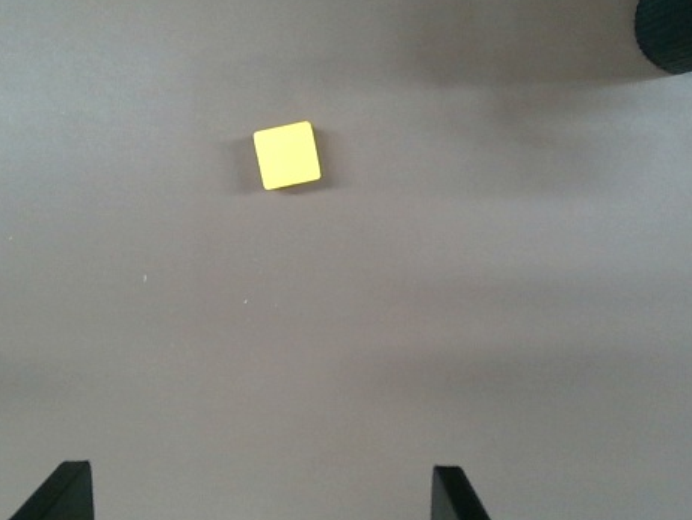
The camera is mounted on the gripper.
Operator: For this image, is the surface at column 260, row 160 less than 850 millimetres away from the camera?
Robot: yes
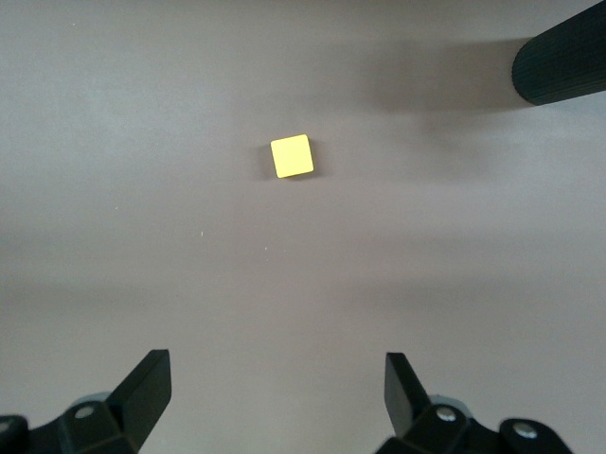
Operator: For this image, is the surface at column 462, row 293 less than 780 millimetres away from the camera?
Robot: yes
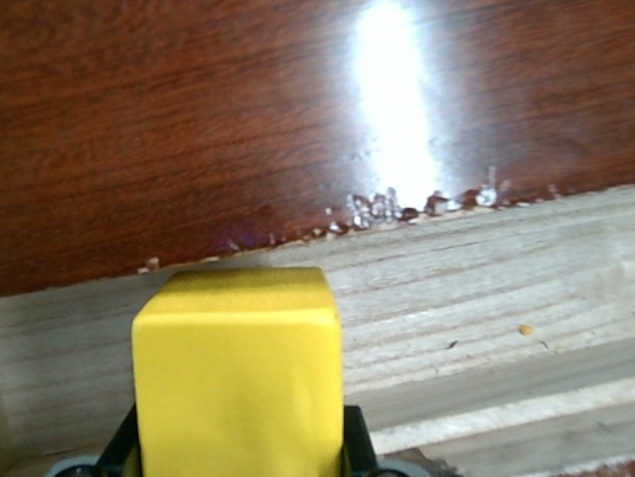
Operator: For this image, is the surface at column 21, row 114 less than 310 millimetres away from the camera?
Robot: yes
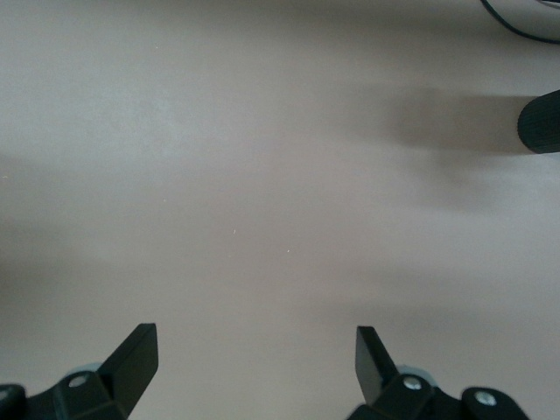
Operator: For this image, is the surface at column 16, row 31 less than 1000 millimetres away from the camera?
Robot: yes
